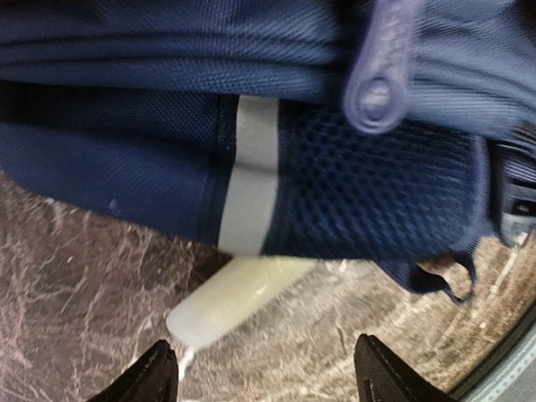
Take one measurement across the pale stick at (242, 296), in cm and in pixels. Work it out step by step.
Real size ~ 2.3 cm
Endpoints: (221, 268), (255, 312)
Apparent size = sqrt((255 - 221)**2 + (312 - 268)**2) = 56 px
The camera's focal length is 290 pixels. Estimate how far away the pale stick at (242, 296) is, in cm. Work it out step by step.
Distance from the camera = focal length * real size / apparent size = 290 * 2.3 / 56 = 11.9 cm
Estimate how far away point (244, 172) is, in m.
0.064
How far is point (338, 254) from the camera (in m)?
0.072
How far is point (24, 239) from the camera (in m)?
0.109
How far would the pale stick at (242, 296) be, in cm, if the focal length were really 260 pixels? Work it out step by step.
Distance from the camera = focal length * real size / apparent size = 260 * 2.3 / 56 = 10.7 cm
